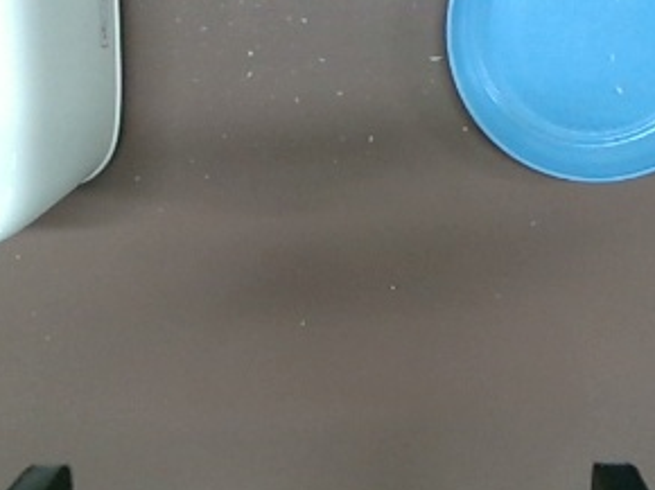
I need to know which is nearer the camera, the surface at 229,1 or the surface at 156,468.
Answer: the surface at 229,1
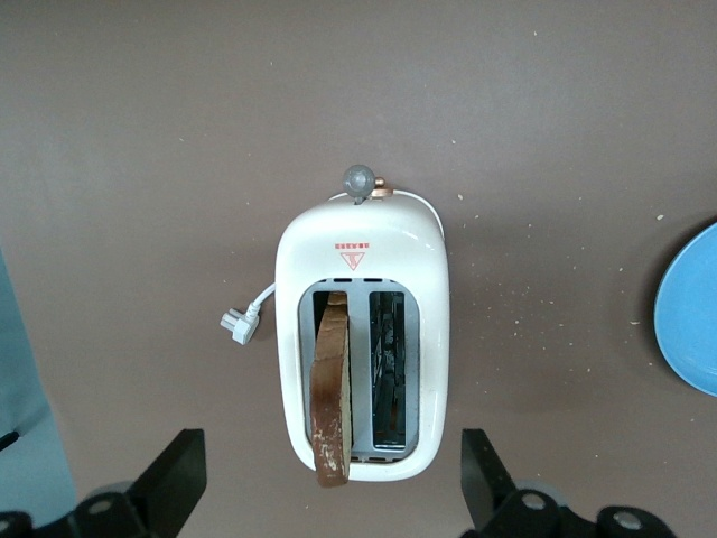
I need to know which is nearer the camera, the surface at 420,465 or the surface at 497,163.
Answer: the surface at 420,465
